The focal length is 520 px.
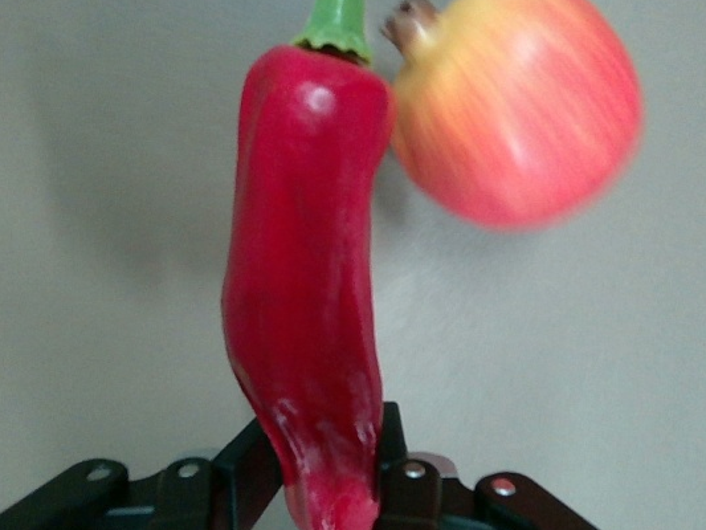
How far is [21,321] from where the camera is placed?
207 millimetres

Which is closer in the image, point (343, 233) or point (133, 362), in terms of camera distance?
point (343, 233)

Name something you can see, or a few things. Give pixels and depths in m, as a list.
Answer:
- chili [305,289]: 0.104 m
- round red fruit [517,100]: 0.133 m

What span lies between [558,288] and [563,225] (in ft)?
0.09

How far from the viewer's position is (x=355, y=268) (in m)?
0.11

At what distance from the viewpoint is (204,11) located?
184 millimetres

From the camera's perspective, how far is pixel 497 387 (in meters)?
0.23

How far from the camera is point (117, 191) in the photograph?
19.7 centimetres

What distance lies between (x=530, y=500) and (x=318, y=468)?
47 mm

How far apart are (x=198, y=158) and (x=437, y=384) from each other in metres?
0.14

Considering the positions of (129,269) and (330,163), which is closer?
(330,163)

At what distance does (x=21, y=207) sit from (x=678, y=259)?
0.27 m

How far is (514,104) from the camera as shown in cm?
13.4

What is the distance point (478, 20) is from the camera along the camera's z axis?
0.444ft

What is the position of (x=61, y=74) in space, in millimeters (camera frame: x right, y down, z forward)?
(-106, -69, 186)

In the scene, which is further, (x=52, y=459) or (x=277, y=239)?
(x=52, y=459)

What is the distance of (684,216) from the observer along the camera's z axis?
215 millimetres

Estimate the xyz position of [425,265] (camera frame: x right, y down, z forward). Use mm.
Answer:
(30, 0, 213)
